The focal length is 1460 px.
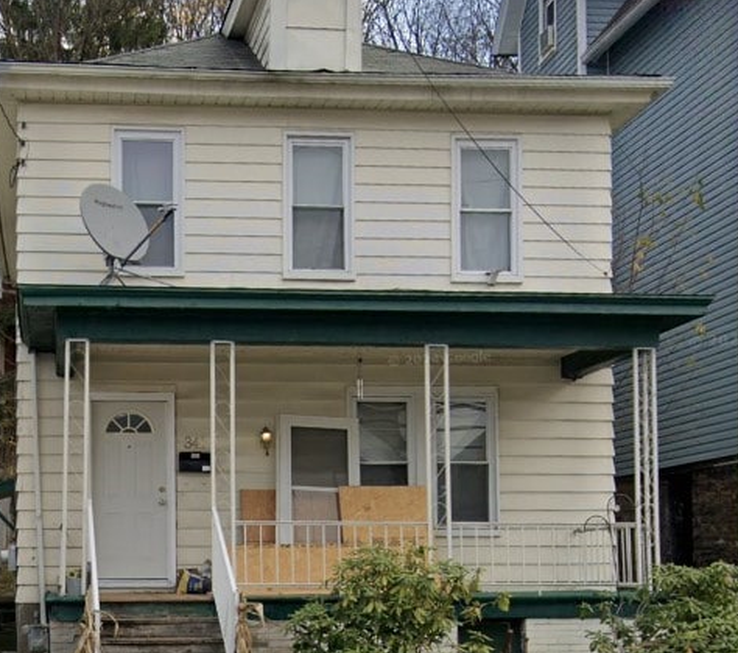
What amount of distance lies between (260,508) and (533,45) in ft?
44.0

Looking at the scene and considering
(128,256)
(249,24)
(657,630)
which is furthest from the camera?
(249,24)

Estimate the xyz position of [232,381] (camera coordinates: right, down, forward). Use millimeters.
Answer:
(-1220, 488, 13044)

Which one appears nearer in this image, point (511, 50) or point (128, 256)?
point (128, 256)

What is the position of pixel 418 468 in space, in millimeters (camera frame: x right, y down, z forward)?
(512, 1479, 15228)

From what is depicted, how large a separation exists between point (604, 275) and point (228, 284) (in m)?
4.00

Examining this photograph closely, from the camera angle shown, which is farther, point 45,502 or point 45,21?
point 45,21

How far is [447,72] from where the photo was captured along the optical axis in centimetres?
1577

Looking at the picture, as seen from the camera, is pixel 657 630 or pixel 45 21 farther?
pixel 45 21

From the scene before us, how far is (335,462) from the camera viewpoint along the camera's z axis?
15.1m

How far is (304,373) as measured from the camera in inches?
593

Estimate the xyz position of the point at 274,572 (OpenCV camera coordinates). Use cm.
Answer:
(-89, 233, 1376)

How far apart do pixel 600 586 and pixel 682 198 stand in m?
7.42

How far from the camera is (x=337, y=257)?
1535cm

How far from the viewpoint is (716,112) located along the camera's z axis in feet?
61.7

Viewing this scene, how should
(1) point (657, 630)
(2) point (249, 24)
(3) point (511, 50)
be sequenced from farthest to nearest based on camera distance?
(3) point (511, 50) → (2) point (249, 24) → (1) point (657, 630)

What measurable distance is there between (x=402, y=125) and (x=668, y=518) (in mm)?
7989

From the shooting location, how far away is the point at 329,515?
1487cm

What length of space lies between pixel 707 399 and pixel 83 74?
895cm

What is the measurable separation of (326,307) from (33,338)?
2.97 metres

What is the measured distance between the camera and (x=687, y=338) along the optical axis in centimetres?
1935

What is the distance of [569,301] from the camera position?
13.6m

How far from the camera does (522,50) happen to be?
26.3 m
